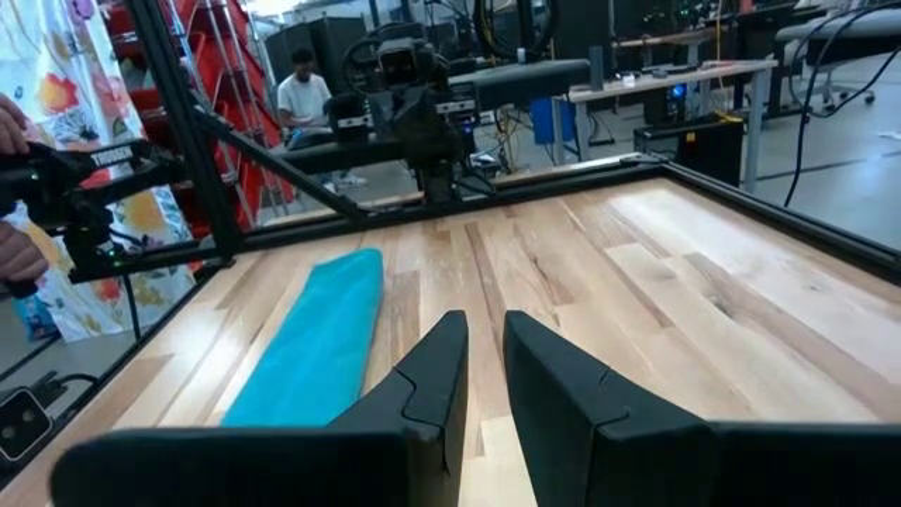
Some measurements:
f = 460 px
| the teal cloth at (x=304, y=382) left or right of hand | left |
| tool tip to the teal cloth along axis | 0.225 m |
